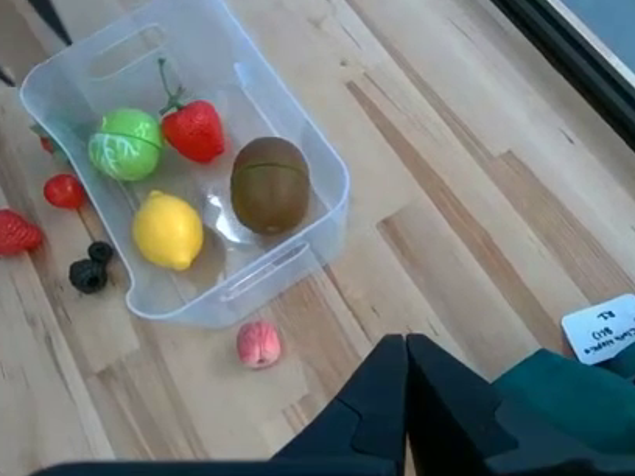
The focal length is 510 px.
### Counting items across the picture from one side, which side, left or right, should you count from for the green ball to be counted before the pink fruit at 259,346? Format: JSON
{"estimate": "left"}

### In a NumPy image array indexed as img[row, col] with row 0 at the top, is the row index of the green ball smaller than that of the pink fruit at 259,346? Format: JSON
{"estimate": "yes"}

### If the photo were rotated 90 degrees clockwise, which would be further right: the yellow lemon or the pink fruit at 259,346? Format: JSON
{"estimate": "the yellow lemon"}

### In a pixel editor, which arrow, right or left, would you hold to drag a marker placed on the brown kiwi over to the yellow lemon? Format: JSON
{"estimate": "left"}

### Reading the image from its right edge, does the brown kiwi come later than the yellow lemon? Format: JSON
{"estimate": "no"}

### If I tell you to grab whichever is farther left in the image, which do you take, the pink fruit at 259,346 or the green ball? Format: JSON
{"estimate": "the green ball"}

